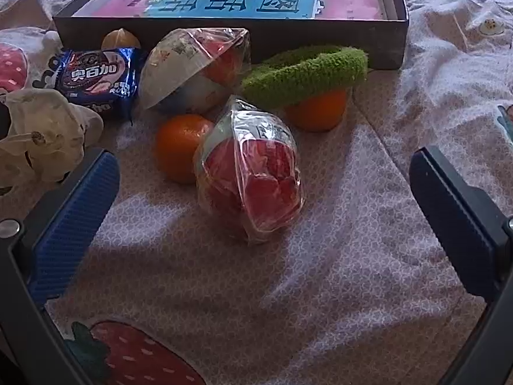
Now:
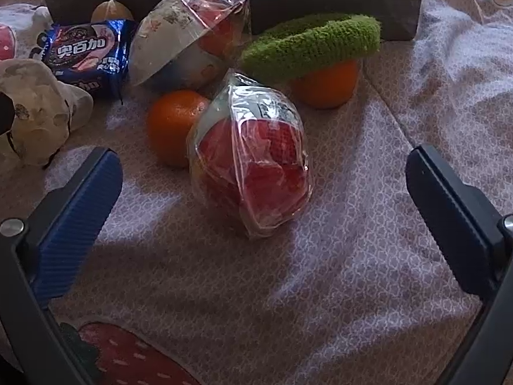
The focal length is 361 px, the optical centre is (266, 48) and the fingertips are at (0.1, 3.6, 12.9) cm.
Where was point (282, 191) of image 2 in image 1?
[277, 201]
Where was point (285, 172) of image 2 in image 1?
[279, 185]
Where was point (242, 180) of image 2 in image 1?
[243, 190]
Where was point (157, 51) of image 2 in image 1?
[166, 79]
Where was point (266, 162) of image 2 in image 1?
[264, 175]
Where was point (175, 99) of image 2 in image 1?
[181, 122]
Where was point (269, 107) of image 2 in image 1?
[266, 129]
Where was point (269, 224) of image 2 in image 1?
[266, 229]
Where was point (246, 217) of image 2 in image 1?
[246, 223]
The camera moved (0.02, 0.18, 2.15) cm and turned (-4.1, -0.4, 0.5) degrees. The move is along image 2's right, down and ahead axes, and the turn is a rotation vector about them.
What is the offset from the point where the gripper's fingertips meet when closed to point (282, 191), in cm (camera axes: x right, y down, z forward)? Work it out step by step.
In image 1: (277, 201)
Lens distortion: too large to triangulate
Depth: about 11.5 cm
Right of the camera: about 0.5 cm
Down from the camera: about 4.8 cm
From the fingertips = (right, down, depth) - fingertips = (0.5, 4.8, 11.5) - (0.1, 3.6, 12.9) = (0.4, 1.2, -1.4) cm
Between the fingers? yes
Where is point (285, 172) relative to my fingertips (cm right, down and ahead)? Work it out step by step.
In image 1: (279, 185)
Lens distortion: too large to triangulate
Depth: about 11.8 cm
Right of the camera: about 0.6 cm
Down from the camera: about 4.3 cm
From the fingertips = (right, down, depth) - fingertips = (0.6, 4.3, 11.8) - (0.1, 3.6, 12.9) = (0.5, 0.7, -1.1) cm
Between the fingers? yes
